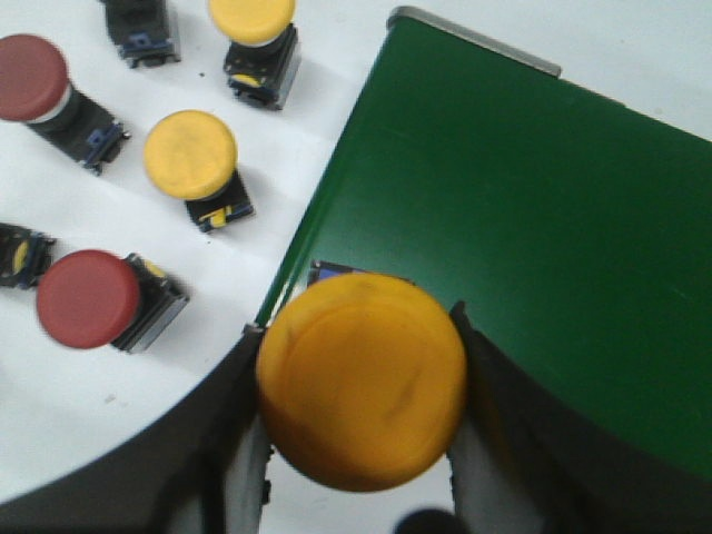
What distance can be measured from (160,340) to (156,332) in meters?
0.01

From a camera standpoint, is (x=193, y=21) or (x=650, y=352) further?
(x=193, y=21)

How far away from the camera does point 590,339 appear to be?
0.23 m

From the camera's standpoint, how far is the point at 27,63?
227 millimetres

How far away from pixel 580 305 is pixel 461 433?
13.8 centimetres

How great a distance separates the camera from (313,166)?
0.999 ft

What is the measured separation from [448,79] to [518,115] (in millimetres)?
35

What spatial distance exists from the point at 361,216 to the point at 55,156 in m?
0.18

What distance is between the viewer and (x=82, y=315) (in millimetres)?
211

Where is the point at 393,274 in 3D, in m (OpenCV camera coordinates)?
(0.015, 0.013, 0.226)

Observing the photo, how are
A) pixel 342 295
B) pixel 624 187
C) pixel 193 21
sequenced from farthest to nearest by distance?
1. pixel 193 21
2. pixel 624 187
3. pixel 342 295

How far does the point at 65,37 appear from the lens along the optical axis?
1.019 ft

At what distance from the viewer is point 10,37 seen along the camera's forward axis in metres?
0.23

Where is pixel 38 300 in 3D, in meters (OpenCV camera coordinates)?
(-0.123, 0.023, 0.212)

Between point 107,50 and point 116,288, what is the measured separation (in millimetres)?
166

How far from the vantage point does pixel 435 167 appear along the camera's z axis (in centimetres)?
23.6

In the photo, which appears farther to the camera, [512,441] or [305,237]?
[305,237]

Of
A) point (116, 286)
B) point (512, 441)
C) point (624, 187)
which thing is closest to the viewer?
point (512, 441)

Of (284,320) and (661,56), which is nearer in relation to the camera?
(284,320)

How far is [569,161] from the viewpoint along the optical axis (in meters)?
0.24

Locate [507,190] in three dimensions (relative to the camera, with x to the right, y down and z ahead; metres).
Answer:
(0.065, -0.022, 0.235)

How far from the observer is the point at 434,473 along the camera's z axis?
280 mm

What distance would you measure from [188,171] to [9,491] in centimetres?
18.6
